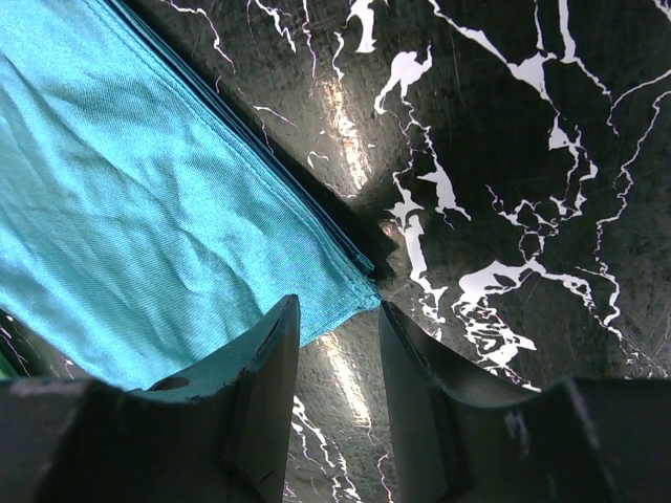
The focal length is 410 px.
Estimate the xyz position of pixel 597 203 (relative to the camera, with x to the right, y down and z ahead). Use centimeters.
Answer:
(7.7, -1.6, 12.2)

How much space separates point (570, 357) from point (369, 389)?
96 millimetres

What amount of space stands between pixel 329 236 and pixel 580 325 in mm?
97

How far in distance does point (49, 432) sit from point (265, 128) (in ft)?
0.428

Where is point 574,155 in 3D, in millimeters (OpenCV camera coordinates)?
(67, -29, 117)

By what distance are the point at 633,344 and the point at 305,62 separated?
14.7 centimetres

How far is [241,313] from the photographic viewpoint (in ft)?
0.684

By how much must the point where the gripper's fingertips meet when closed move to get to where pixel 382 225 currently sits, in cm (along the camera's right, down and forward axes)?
(1.8, -3.1, 0.4)

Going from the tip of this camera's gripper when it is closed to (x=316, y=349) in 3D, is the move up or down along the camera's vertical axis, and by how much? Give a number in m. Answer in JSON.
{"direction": "down", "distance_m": 0.028}

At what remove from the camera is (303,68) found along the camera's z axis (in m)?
0.131

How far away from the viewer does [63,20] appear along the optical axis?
148 mm

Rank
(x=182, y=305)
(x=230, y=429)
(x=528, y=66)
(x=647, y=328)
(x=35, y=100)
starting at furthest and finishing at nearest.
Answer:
(x=182, y=305) > (x=35, y=100) > (x=647, y=328) > (x=528, y=66) > (x=230, y=429)

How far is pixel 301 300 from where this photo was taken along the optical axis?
0.185 meters

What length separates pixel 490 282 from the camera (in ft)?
0.492

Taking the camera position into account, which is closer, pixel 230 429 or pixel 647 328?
pixel 230 429

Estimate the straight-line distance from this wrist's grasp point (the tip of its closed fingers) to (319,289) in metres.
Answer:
0.030

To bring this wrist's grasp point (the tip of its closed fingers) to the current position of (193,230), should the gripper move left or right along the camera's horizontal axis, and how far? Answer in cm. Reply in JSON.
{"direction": "left", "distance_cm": 6.5}

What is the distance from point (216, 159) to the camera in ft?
0.525

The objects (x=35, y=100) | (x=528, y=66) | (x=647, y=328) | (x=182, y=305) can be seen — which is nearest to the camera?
(x=528, y=66)

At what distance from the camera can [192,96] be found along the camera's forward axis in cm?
14.5

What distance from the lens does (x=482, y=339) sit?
0.165m

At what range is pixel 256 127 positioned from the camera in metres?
0.149

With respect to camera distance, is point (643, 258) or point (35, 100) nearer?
point (643, 258)

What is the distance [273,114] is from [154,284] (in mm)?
128

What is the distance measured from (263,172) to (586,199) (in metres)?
0.109

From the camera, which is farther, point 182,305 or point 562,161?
point 182,305

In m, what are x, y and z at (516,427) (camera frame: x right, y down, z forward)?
(0.018, 0.018, 0.043)
